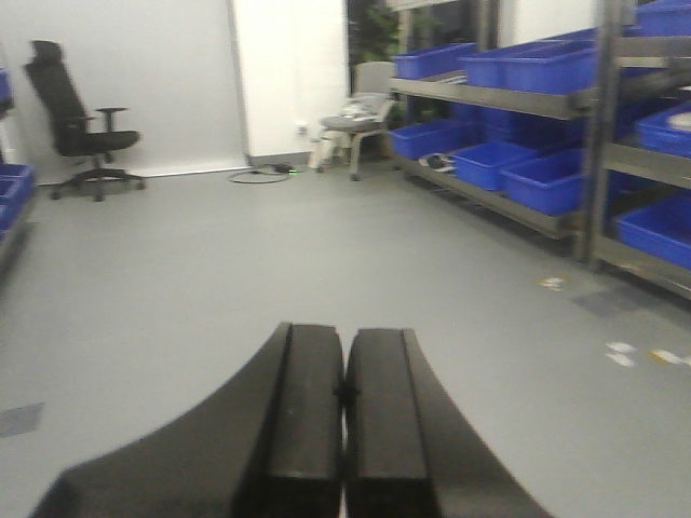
How far off is pixel [499, 149] from whoever took this picture?
Options: 297 cm | 196 cm
=> 297 cm
How far off is pixel [613, 176] from whoever took this picture?
Options: 54 cm | 108 cm | 218 cm | 27 cm
=> 218 cm
How far off is pixel [486, 414] from whoever took this picture?
Options: 90 cm | 150 cm
=> 150 cm
How far off is pixel [516, 418] from whoever took this picture?
Options: 262 cm | 463 cm | 148 cm
=> 148 cm
